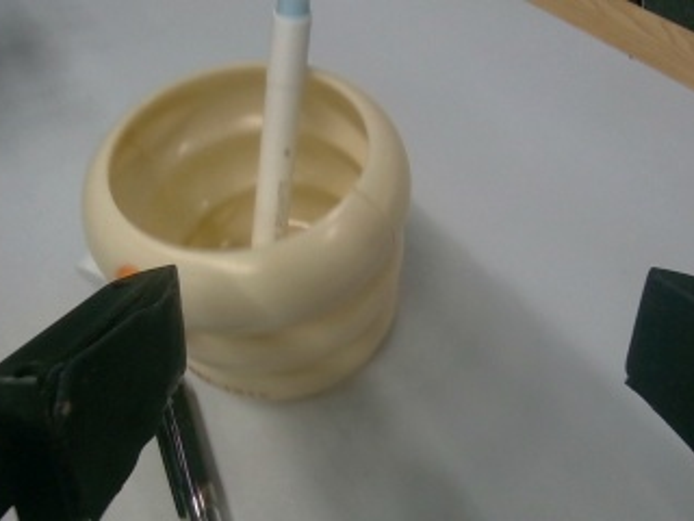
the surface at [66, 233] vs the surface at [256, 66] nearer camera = surface at [256, 66]
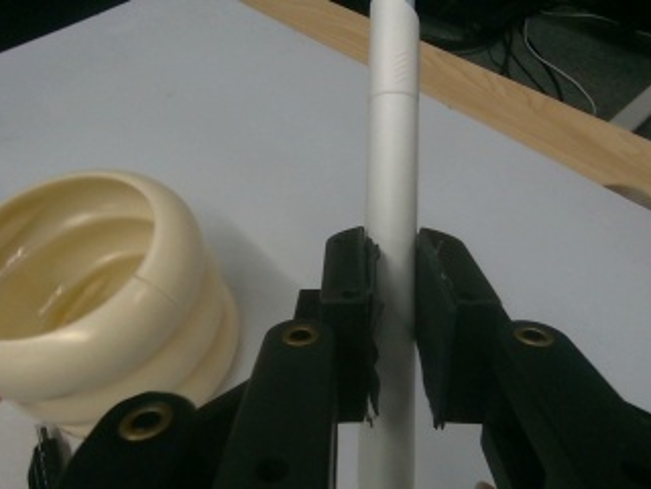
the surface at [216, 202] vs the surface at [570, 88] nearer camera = surface at [216, 202]
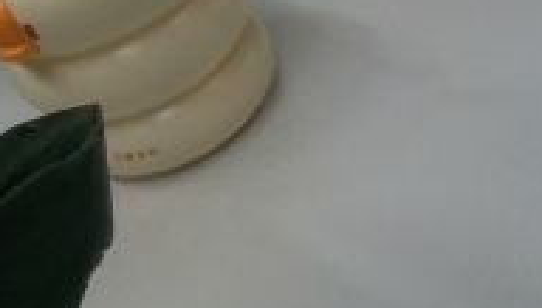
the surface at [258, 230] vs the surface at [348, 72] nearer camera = surface at [258, 230]
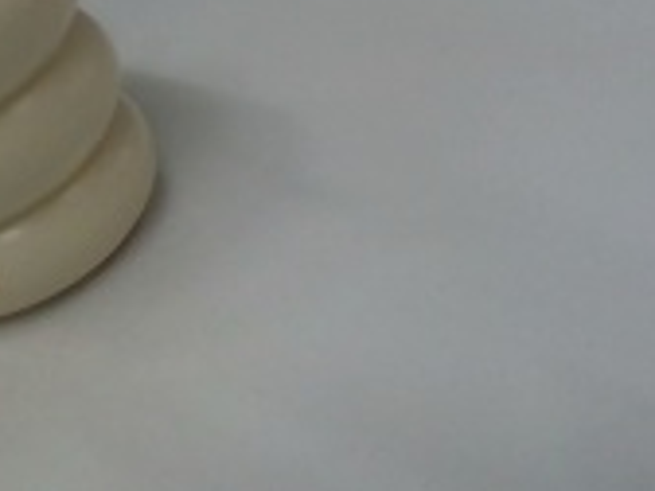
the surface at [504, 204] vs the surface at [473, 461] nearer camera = surface at [473, 461]
